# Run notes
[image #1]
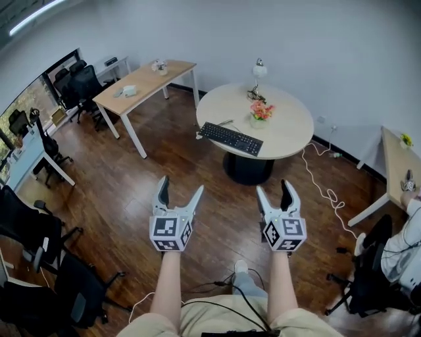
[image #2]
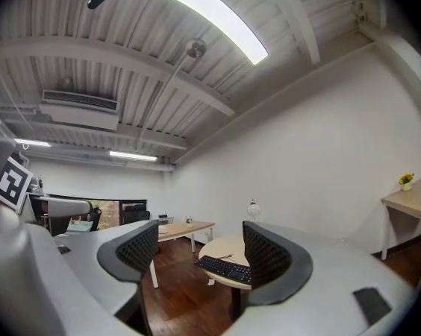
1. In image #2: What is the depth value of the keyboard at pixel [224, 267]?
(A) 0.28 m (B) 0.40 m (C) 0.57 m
C
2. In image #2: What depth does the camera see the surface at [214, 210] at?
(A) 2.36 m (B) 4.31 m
A
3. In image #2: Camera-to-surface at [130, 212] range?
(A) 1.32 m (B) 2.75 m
B
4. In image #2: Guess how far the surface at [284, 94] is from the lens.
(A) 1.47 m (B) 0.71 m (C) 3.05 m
A
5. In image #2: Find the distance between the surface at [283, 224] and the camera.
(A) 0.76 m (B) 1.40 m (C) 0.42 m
B
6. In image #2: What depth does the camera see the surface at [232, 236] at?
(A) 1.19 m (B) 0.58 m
A
